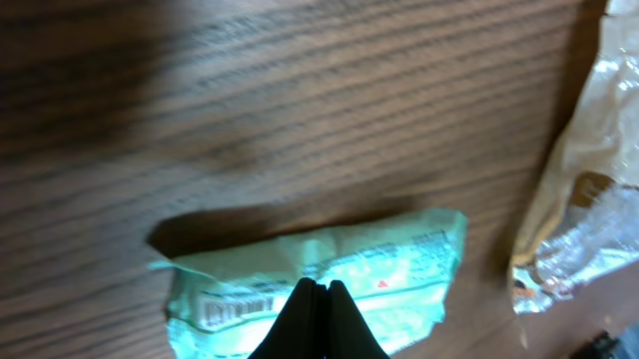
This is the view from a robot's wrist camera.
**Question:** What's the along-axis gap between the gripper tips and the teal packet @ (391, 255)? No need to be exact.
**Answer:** The teal packet @ (391, 255): 3 centimeters.

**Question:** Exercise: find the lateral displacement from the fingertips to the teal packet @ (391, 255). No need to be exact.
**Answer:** That's 3 centimeters right.

